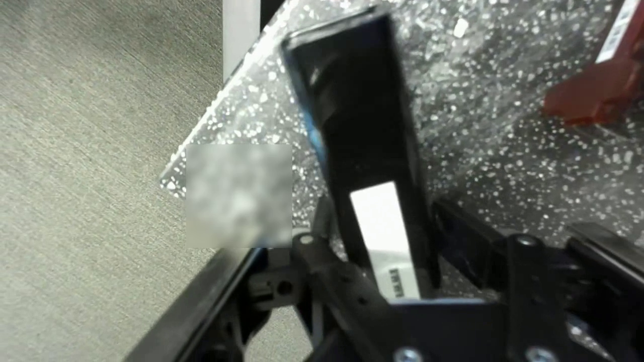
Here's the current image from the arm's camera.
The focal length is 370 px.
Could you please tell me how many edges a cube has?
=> Twelve edges.
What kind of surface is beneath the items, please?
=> They are over a grey surface with lighter speckles, like a countertop.
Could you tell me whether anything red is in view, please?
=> Yes, there is.
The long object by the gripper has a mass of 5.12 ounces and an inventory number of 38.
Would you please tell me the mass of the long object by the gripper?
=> The long object by the gripper has a mass of 5.12 ounces.
how far is it the spot at (255, 116) to the point at (363, 131)
Use a full sentence.
=> The direct distance between the spot at (255, 116) and the point at (363, 131) works out to 55mm.
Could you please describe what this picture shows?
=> A black gripper is at a long, dark object with a white label, above a speckled grey surface with a red item off to the right.
